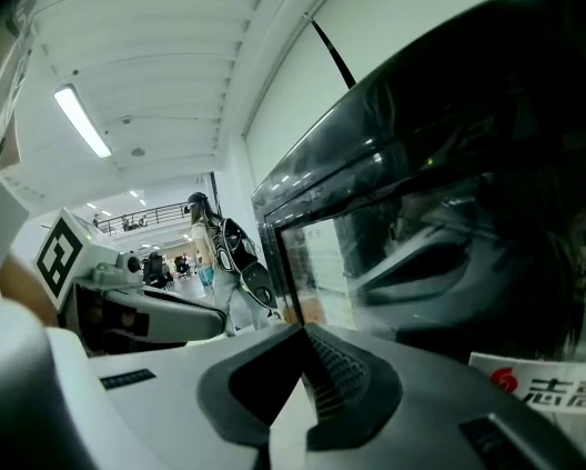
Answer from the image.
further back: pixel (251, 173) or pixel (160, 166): pixel (160, 166)
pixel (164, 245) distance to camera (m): 6.08
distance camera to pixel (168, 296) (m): 0.16
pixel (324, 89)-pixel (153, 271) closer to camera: pixel (324, 89)
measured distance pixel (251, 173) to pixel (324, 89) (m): 1.58
